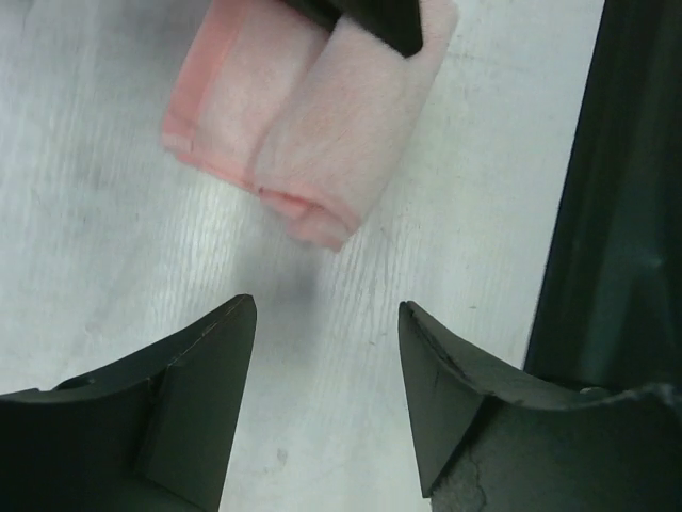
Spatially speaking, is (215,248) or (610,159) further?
(610,159)

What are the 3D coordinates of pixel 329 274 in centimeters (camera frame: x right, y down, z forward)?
(-0.5, 0.8, 23.9)

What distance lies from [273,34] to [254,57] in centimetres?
1.6

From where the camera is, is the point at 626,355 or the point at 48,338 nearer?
the point at 48,338

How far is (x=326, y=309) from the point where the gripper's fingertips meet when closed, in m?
0.091

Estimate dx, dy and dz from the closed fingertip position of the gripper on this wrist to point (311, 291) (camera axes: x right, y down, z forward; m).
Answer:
(-0.010, 0.000, 0.089)

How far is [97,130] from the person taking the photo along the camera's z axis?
8.72 inches

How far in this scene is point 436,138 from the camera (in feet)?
0.793

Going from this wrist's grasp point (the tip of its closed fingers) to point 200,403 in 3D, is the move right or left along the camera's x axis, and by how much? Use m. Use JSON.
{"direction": "left", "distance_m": 0.027}

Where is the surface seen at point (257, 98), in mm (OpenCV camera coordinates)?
(-44, -88, 227)

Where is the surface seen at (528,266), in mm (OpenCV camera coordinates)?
(114, 3, 252)

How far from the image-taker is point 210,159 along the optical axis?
0.749ft

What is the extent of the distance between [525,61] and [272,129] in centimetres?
15.6

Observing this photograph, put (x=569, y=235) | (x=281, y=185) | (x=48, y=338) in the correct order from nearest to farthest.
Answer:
(x=281, y=185) < (x=48, y=338) < (x=569, y=235)

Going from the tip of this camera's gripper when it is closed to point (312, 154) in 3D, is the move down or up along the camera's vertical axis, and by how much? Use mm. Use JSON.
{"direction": "up", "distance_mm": 67}

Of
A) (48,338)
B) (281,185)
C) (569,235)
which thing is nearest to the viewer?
(281,185)

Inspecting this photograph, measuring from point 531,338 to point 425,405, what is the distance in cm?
17.7

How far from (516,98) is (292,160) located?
14.3 cm

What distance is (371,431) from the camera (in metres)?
0.246

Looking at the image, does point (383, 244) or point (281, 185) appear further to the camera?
point (383, 244)

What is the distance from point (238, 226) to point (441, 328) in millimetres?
149

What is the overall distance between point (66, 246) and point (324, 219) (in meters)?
0.140

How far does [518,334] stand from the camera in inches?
9.96

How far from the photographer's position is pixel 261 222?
233mm

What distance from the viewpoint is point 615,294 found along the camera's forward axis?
0.848ft

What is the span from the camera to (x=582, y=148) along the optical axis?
252mm

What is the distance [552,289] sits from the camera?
10.00 inches
